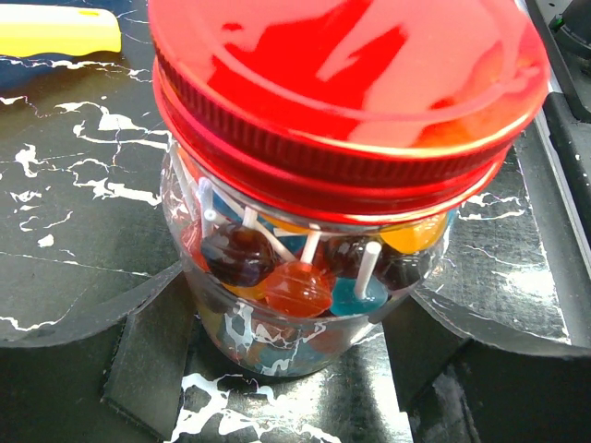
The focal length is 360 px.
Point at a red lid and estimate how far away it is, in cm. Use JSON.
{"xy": [347, 111], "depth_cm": 4.6}
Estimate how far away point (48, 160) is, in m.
0.191
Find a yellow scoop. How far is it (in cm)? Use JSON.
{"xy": [33, 29], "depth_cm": 20.3}
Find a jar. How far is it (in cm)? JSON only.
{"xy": [335, 129], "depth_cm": 4.4}
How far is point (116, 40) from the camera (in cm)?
23.0
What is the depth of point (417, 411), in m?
0.103
